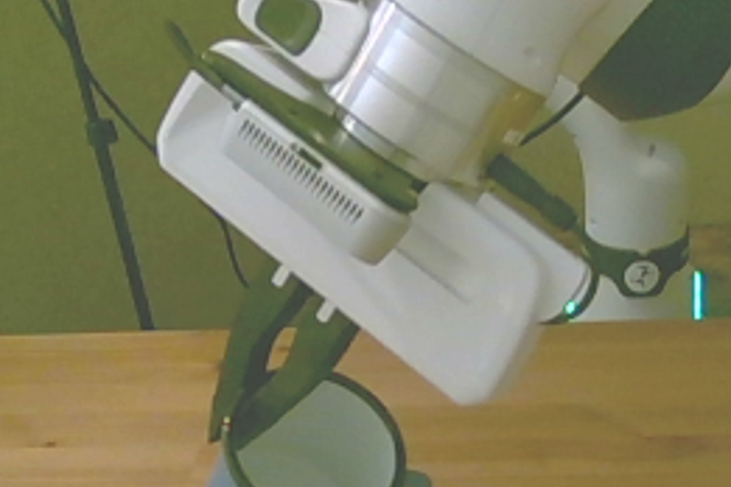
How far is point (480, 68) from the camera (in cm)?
43.5
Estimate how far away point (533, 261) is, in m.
0.454
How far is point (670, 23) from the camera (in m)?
0.510
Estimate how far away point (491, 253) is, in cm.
46.0
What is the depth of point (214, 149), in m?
0.501
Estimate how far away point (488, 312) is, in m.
0.463
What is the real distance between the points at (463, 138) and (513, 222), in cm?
4.0
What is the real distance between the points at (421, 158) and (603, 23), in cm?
12.1
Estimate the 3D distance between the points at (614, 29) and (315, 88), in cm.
14.5
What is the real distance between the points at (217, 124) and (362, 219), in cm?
8.4
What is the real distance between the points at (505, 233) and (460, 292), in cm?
3.2
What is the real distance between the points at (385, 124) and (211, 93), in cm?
10.1
